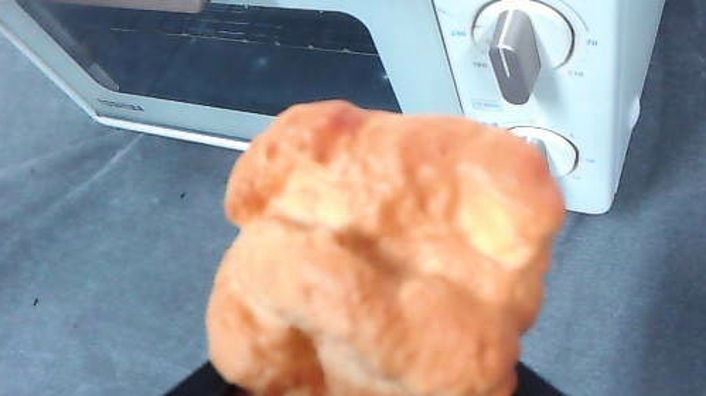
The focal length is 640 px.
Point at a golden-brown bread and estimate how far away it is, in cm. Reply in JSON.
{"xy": [385, 289], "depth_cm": 8.1}
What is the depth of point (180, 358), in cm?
38.5
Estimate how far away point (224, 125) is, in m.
0.408
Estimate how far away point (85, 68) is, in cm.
42.1
